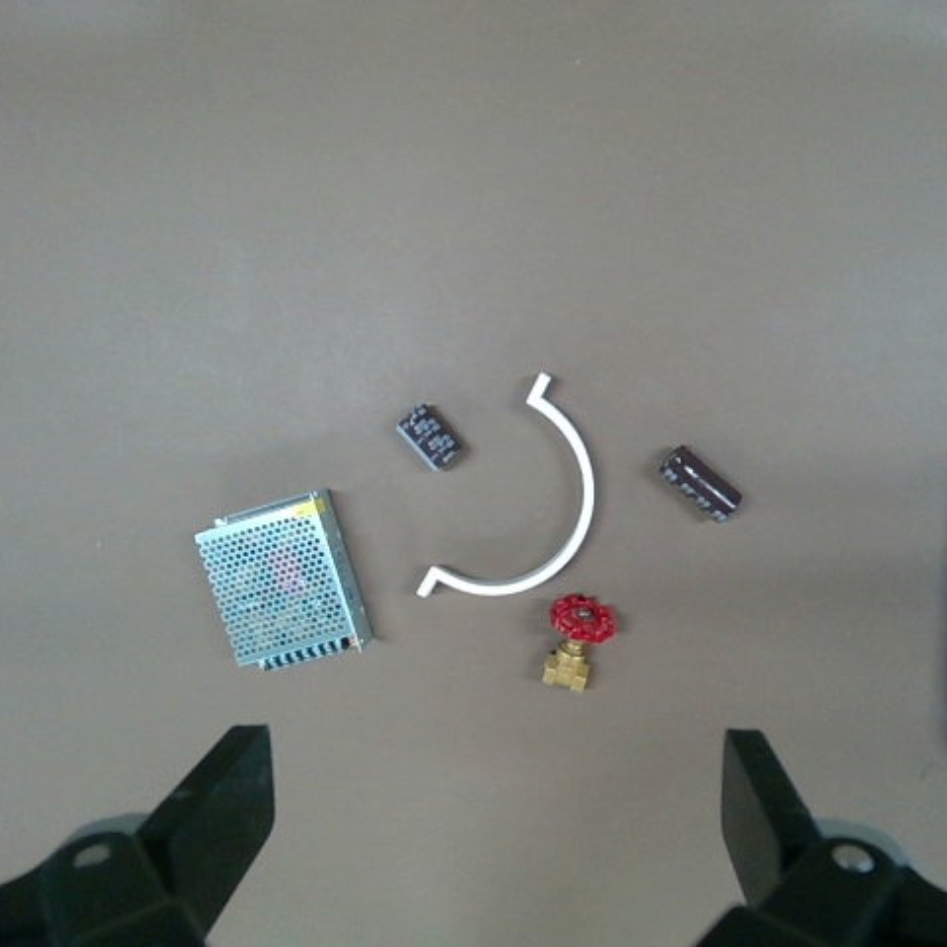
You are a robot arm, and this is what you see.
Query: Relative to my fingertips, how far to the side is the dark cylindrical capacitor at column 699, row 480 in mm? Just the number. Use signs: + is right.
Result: 128
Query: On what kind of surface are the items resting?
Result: The items are resting on a plain, smooth, greyish-brown surface.
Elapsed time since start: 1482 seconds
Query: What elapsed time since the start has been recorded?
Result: 1482 seconds
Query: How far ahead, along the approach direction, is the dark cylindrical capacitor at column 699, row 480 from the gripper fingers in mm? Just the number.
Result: 425
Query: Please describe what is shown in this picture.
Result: The picture shows a perforated metal power supply, two dark cylindrical capacitors, a white curved piece and a brass valve with a red handwheel spread out on a flat surface, with two black gripper fingers visible at the bottom.
